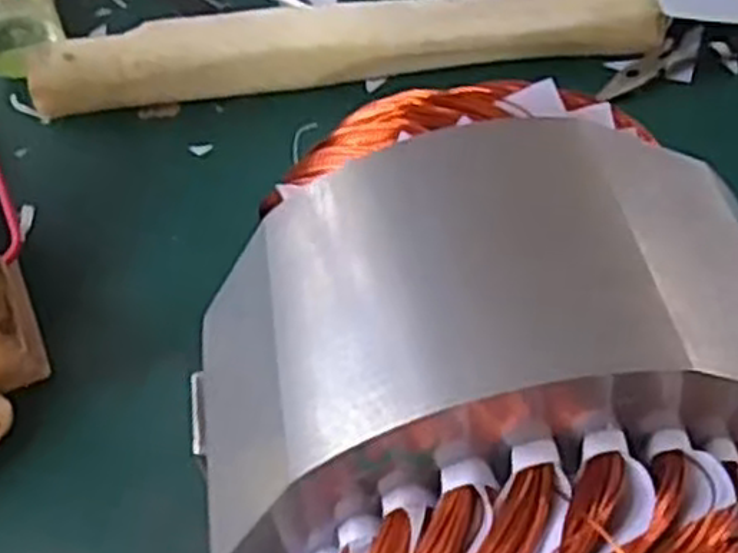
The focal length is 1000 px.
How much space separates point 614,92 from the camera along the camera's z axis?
511 mm

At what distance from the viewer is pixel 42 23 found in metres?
0.561

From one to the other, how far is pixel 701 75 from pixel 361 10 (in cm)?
18.1

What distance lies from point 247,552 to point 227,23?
35.5cm

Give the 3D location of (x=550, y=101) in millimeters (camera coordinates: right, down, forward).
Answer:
(46, -45, 251)

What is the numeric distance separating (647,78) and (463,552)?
1.216 feet

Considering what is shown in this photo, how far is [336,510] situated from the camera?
0.212 m

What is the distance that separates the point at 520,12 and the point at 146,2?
0.229 meters

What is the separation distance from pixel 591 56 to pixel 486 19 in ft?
0.194

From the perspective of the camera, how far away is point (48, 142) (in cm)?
52.4

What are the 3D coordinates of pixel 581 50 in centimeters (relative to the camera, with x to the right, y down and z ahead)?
(11.1, -11.8, 51.7)

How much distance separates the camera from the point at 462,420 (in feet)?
0.664

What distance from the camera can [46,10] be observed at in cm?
56.5

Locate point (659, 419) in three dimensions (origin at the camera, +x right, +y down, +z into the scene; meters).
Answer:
(0.059, 0.029, 0.203)

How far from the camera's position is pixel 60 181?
510mm

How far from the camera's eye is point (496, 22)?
1.699ft

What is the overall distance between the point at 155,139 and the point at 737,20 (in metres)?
0.319

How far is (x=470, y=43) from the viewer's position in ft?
1.693
